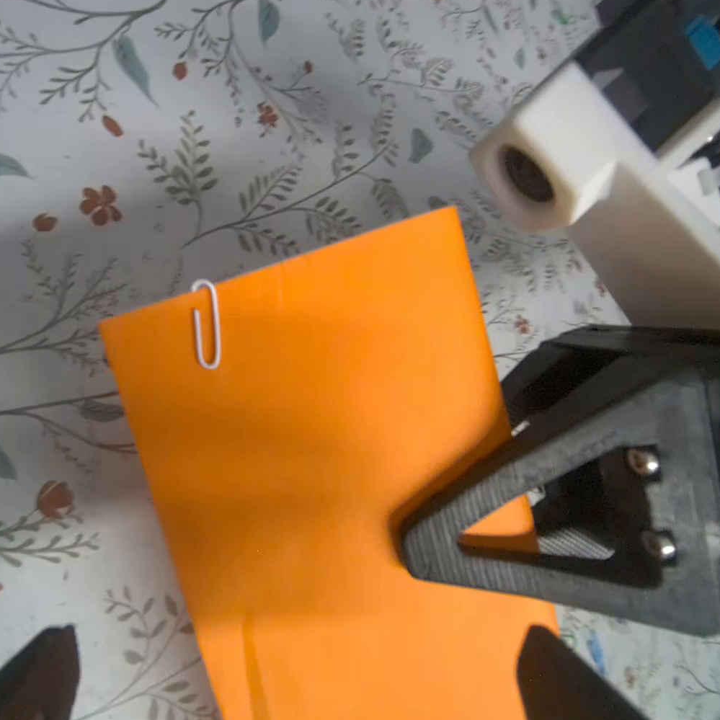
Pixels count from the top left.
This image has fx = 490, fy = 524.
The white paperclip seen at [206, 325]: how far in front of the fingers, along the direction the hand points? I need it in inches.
2.3 in

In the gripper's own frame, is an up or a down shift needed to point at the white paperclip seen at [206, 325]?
up

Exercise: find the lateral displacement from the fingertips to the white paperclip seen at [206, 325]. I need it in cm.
2.3 cm left

